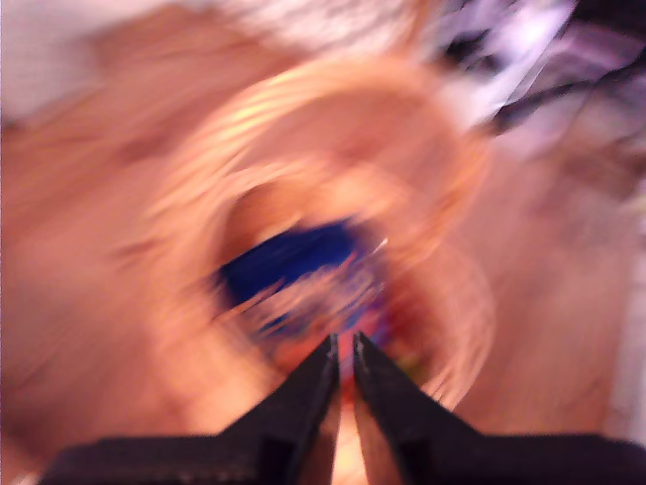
Q: I want to know how far the surface at (x=493, y=422) is from the camera.
A: 35.6 centimetres
Q: closer one? the surface at (x=608, y=283) / the surface at (x=563, y=425)
A: the surface at (x=563, y=425)
Q: Give me the direct distance from the surface at (x=66, y=159) to the surface at (x=627, y=180).
A: 62.6 centimetres
Q: Tell me the distance from the viewpoint to the surface at (x=627, y=180).
A: 53.6 centimetres
